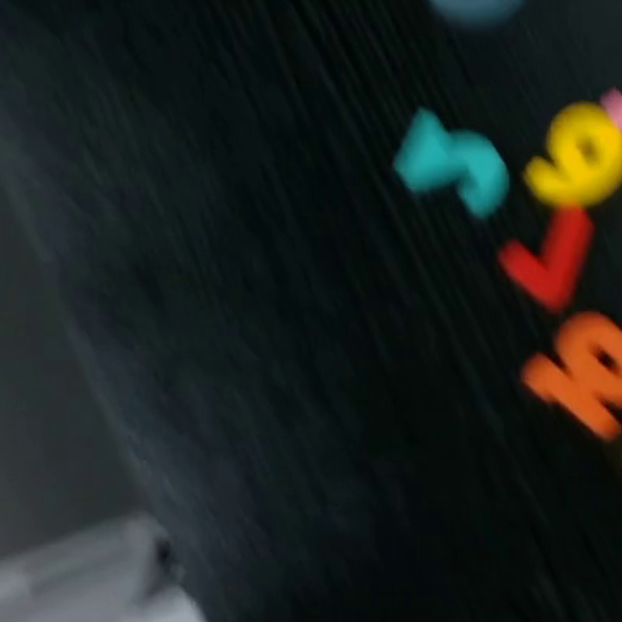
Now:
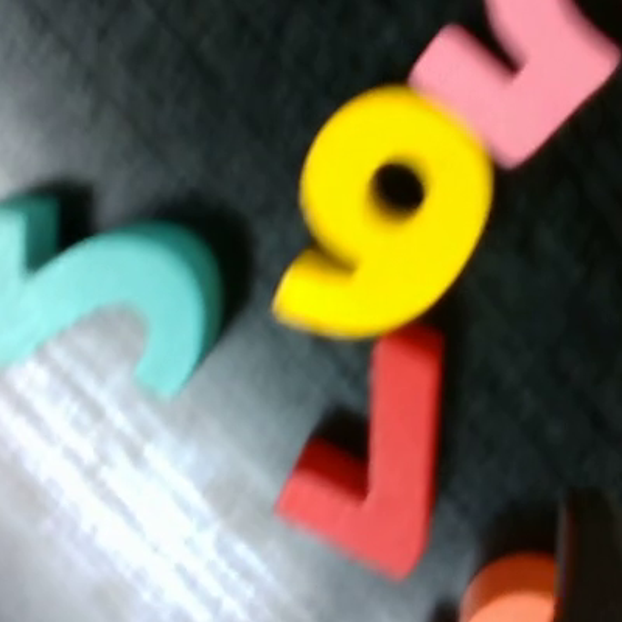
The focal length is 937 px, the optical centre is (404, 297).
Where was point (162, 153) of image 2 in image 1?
[494, 117]
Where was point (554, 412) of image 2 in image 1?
out of view
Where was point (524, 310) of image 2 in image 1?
[620, 216]
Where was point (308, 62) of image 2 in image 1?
[562, 98]
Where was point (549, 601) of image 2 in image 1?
on the gripper
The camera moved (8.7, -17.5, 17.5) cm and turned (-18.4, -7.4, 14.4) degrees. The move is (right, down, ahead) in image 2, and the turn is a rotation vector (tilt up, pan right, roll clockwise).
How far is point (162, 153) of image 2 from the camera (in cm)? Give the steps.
Same point in image 1: (494, 117)
Lens distortion: small
With the camera's turn undone = (494, 117) rotated by (18.4, 7.4, -14.4) degrees = (541, -270)
Shift in y = -270 - 153 = -423 px
Pixels from centre = -270 - 297 = -567 px
Depth = (focal length · move down - pixels from centre · move ahead) / shift = (937 · (-17.5) - (-567) · 17.5) / (-423) = (-16397.5 - (-9922.5)) / (-423) = -6475 / (-423) = 15.3 cm
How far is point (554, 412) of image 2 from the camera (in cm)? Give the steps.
Same point in image 1: out of view, so can't triangulate
Depth by eye ≈ 16.1 cm
